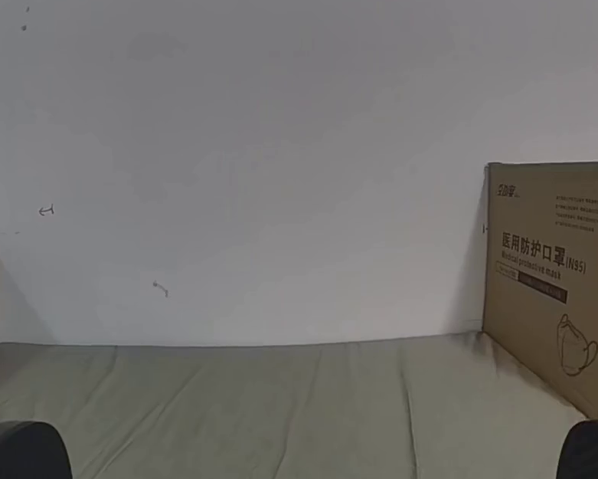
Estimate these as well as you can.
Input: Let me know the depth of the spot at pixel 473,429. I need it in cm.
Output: 69.7cm, roughly.
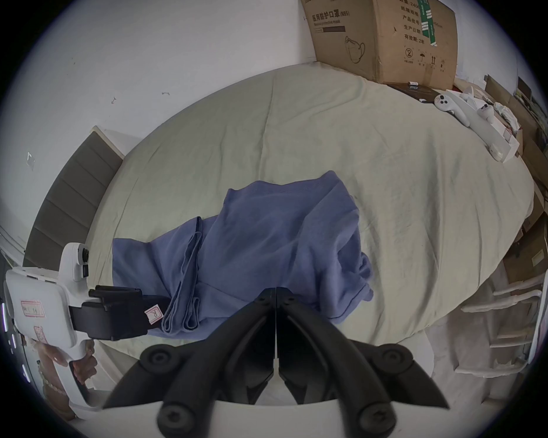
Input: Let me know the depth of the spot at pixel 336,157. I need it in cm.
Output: 23.9cm, roughly.
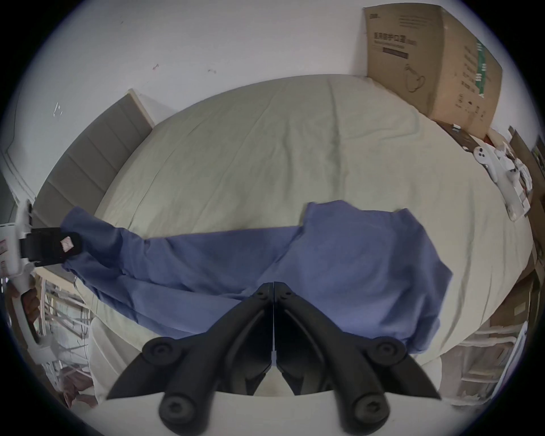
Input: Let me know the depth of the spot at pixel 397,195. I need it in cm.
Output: 20.4cm, roughly.
